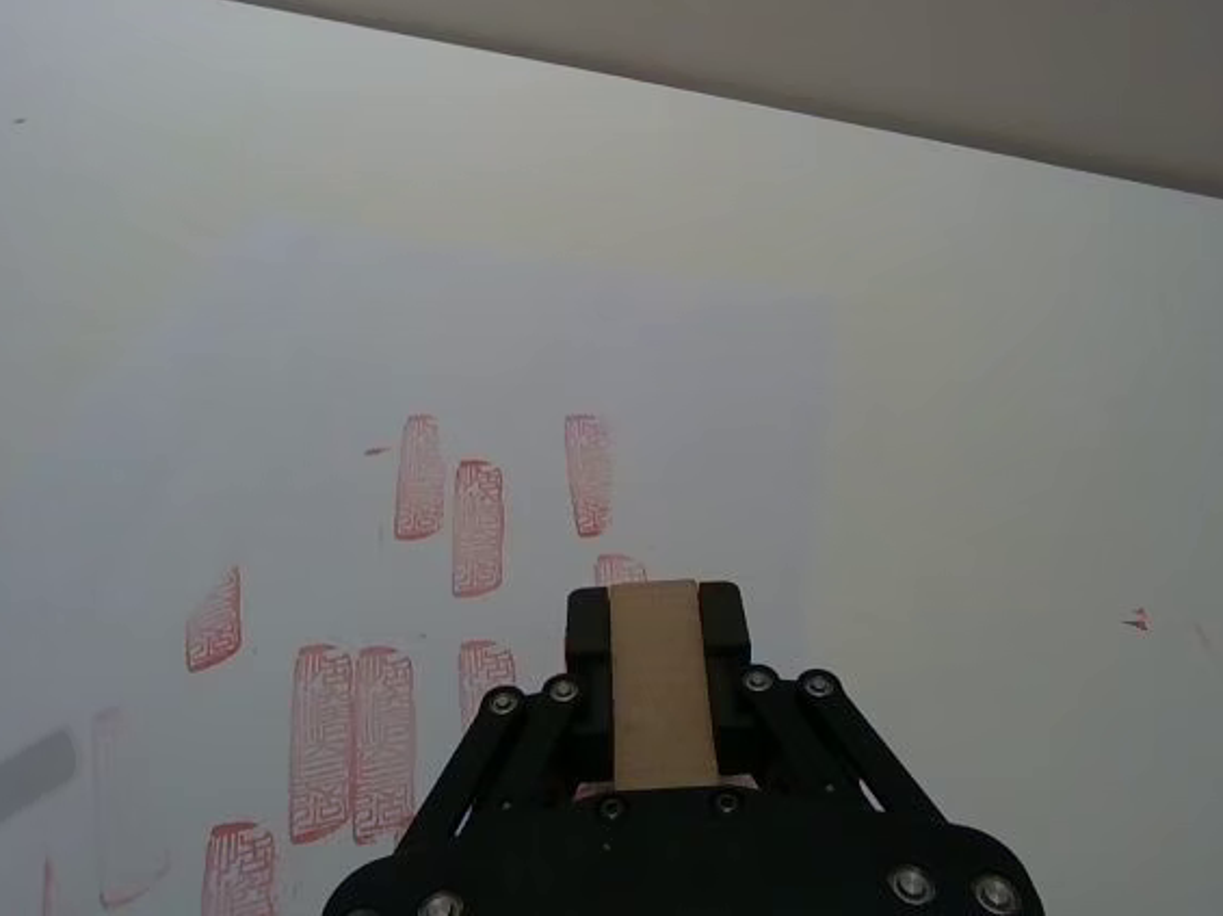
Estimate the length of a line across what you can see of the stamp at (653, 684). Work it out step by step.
Actual size ≈ 1.7 cm
Edges: (613, 687), (706, 682)
Apparent size = √((706 - 613)² + (687 - 682)²) = 93 px
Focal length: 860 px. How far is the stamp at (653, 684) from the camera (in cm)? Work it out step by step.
Distance from the camera = focal length × actual size / apparent size = 860 × 1.7 / 93 = 15.7 cm
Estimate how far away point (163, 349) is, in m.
0.251
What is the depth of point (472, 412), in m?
0.239
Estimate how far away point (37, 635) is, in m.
0.187
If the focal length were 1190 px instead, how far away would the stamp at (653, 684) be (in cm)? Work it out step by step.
Distance from the camera = focal length × actual size / apparent size = 1190 × 1.7 / 93 = 21.8 cm
